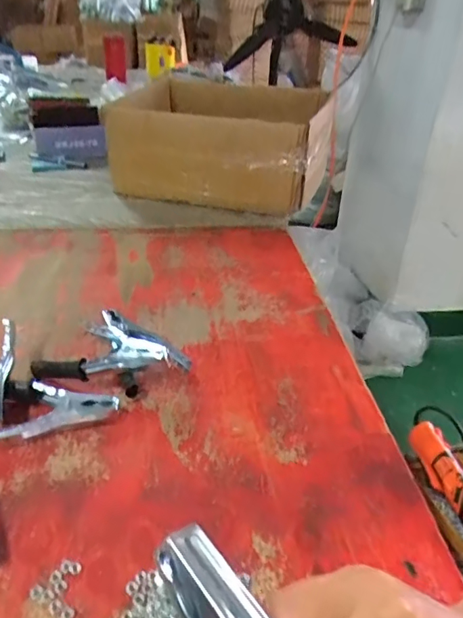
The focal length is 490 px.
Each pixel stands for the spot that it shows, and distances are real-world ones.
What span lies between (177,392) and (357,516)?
20.9 centimetres

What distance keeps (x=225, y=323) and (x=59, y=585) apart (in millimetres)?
350

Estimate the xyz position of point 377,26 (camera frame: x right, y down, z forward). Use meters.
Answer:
(0.588, -1.136, 1.987)

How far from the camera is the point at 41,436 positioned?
1.491ft

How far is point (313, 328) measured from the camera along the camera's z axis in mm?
636

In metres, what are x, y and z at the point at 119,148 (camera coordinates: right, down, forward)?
(-0.224, -0.321, 0.984)

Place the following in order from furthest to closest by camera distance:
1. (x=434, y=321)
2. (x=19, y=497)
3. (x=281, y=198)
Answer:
(x=434, y=321), (x=281, y=198), (x=19, y=497)

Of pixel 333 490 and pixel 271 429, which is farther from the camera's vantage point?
pixel 271 429

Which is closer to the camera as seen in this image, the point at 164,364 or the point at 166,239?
the point at 164,364

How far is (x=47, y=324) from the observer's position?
1.969ft

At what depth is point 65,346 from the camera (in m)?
0.568

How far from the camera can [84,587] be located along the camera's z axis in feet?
1.132

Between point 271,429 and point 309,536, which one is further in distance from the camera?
point 271,429

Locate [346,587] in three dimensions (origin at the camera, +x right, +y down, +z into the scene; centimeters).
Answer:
(5.2, 12.6, 22.3)

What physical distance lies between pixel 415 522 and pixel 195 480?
7.32 inches

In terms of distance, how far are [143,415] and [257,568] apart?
0.183 metres

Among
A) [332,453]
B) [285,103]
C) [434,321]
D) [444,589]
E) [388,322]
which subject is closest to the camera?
[444,589]

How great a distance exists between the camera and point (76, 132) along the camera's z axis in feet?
3.912

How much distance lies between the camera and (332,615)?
211 millimetres

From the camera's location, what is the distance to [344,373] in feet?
1.826

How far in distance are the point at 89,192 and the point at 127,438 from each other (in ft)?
2.170

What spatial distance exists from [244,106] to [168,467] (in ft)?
3.191

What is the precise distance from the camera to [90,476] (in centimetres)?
42.2
